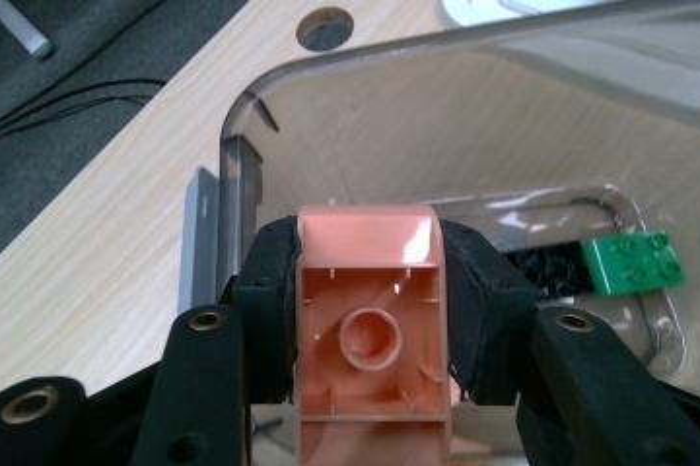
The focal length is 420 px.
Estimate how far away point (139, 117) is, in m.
0.363
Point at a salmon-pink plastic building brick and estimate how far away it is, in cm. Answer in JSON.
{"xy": [372, 371], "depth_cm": 9.2}
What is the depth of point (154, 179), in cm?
33.6
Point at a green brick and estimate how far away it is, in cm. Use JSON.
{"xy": [634, 266], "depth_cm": 22.5}
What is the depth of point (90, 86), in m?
1.306
